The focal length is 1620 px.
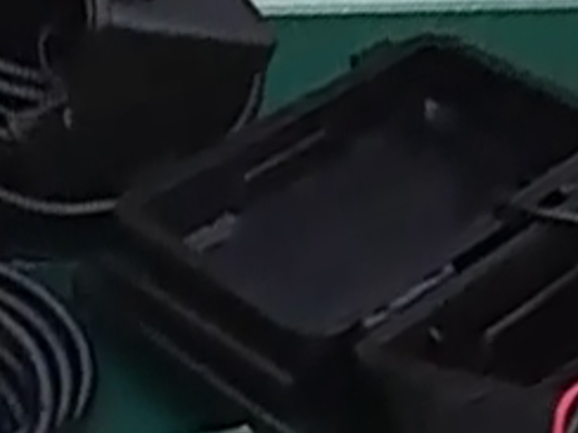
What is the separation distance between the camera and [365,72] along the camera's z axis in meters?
0.596

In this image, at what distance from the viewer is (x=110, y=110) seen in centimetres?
54.3

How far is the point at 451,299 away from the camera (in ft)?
1.632

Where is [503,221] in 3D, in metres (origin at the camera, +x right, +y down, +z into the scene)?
(0.069, 0.002, 0.534)

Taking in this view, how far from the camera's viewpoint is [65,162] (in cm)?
54.7

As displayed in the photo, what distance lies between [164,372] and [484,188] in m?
0.140

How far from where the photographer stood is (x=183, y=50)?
0.548m

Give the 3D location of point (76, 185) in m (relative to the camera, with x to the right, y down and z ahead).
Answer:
(-0.072, -0.011, 0.553)

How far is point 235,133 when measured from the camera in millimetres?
565

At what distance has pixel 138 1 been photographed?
524 millimetres

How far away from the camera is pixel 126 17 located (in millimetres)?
523

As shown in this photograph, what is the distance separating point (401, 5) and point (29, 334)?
0.940 feet

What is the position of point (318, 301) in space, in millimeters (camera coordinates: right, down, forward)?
(9, 27, 521)

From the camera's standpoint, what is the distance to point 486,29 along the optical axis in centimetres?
73.6

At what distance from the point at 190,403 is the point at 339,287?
0.061m
